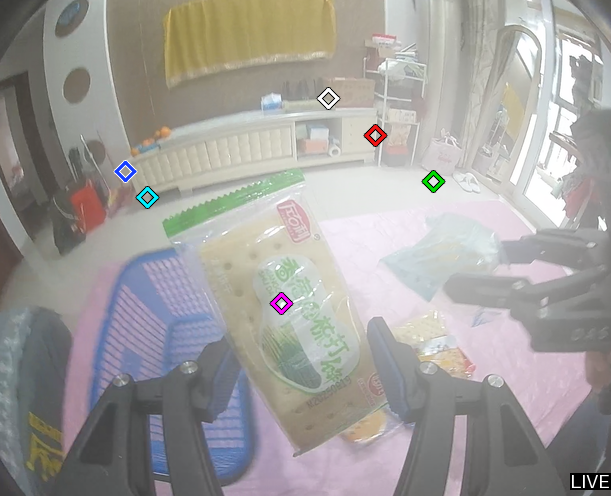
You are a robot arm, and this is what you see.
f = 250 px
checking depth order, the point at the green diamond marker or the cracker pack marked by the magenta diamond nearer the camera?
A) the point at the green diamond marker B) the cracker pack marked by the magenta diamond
B) the cracker pack marked by the magenta diamond
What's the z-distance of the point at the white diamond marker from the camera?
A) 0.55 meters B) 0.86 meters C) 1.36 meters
C) 1.36 meters
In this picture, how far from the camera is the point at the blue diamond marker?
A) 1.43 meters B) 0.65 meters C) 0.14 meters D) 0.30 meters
A) 1.43 meters
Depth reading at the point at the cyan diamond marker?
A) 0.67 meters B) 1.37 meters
B) 1.37 meters
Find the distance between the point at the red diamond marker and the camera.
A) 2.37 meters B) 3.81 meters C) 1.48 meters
C) 1.48 meters
